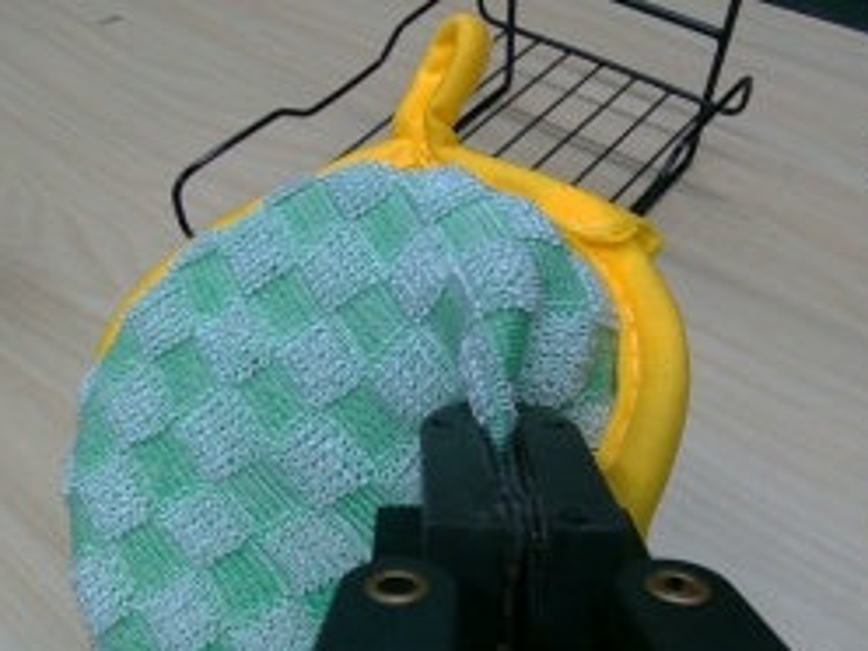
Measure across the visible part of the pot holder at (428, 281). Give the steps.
Actual size ~ 12.5 cm
Edges: (96, 643), (624, 210)
Size in pixels = sqrt((624 - 96)**2 + (643 - 210)**2) = 683 px
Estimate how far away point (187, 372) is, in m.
0.142
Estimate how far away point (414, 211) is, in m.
0.133
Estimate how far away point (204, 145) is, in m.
0.391
